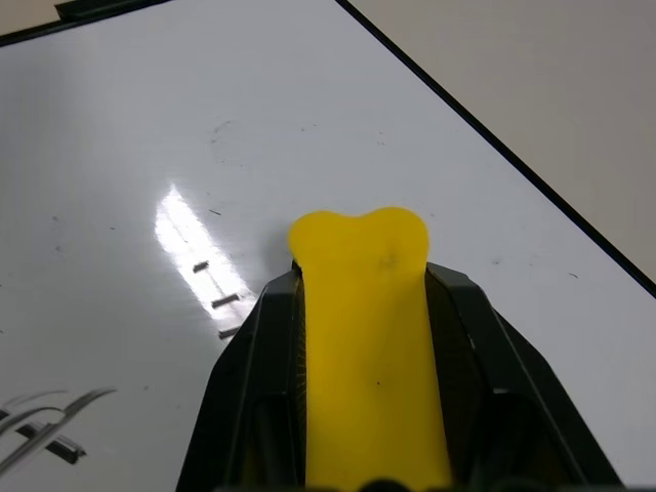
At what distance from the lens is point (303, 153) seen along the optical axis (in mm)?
127

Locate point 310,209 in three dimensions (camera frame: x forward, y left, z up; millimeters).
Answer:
(119, 4, 11)

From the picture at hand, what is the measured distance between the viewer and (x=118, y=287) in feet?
0.34

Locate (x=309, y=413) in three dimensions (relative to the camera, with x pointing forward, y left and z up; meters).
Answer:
(0.081, 0.003, -0.034)

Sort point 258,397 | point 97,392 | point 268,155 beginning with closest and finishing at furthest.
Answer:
point 258,397 < point 97,392 < point 268,155

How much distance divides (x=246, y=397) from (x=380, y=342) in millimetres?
36

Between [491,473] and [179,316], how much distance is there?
0.250ft

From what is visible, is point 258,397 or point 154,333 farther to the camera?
point 154,333

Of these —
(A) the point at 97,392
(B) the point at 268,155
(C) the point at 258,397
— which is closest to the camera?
(C) the point at 258,397

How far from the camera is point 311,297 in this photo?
0.09m

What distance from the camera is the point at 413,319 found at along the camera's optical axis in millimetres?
90

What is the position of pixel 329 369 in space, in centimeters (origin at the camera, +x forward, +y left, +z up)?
(8.5, -0.1, -2.6)

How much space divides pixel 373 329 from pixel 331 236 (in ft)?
0.08

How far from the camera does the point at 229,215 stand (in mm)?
116

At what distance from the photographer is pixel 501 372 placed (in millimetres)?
63

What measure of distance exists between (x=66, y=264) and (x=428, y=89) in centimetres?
12.6

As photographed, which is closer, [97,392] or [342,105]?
[97,392]

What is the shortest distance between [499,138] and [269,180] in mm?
77

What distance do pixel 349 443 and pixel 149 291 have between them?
6.2 cm

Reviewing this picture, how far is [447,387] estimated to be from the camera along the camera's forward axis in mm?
76

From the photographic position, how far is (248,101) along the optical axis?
13.4 centimetres

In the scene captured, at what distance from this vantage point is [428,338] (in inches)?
3.45

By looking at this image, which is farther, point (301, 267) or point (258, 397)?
point (301, 267)
